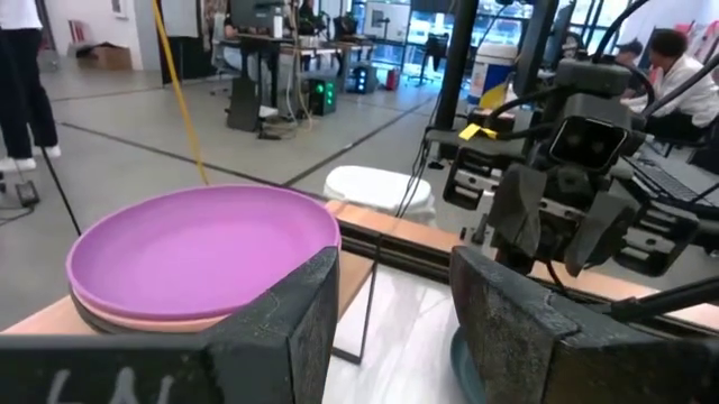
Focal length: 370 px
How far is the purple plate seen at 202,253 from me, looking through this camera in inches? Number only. 12
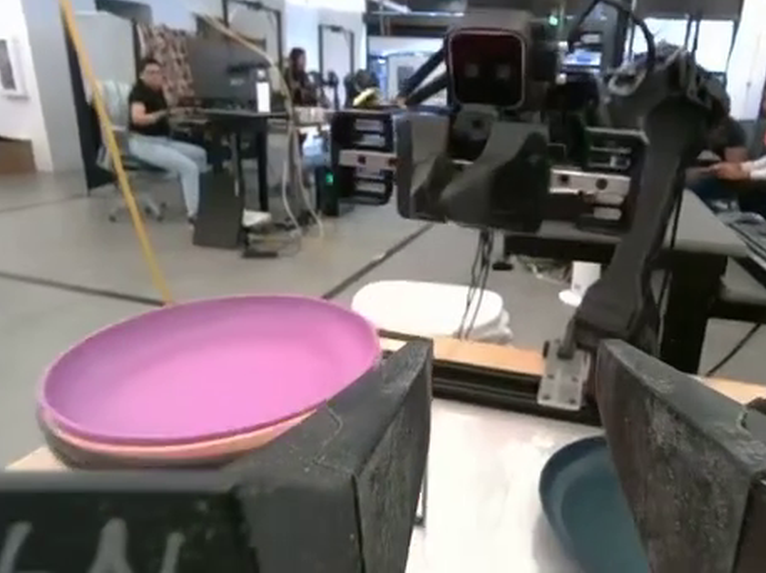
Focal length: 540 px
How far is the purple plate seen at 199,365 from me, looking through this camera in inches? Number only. 15
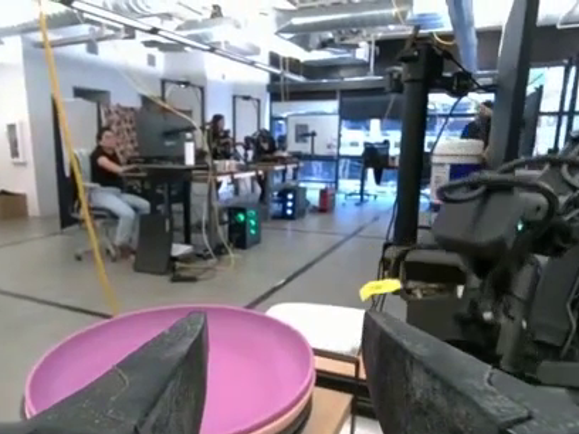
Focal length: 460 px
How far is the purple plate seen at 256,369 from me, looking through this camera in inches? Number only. 13
